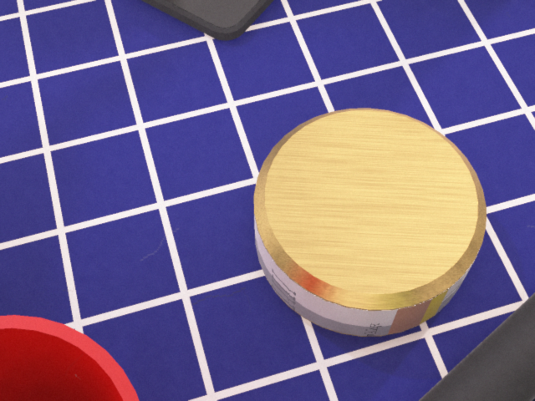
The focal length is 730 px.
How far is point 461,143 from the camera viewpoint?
12.45 inches

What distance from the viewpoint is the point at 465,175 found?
0.27m

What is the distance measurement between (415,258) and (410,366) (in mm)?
44

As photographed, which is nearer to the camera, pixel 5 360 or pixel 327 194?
pixel 5 360

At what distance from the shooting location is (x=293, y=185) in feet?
0.87

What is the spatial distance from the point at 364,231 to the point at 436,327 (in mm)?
51

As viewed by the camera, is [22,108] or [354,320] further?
[22,108]

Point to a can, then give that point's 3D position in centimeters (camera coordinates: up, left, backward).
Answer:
[367,220], at (-0.7, -3.5, -25.8)

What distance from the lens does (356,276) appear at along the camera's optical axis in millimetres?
247

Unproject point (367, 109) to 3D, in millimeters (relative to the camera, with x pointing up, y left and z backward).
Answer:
(35, -39, -283)

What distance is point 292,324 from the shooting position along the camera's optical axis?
275 mm

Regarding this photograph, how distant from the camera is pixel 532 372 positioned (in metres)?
0.24

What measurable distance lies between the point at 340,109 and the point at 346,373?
120mm

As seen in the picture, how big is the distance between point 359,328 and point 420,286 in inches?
1.19

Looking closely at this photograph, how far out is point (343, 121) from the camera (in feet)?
0.92

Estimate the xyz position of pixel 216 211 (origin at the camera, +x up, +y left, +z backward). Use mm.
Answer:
(-5, 21, -300)

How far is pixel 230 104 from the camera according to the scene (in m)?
0.33

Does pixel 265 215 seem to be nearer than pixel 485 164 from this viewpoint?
Yes
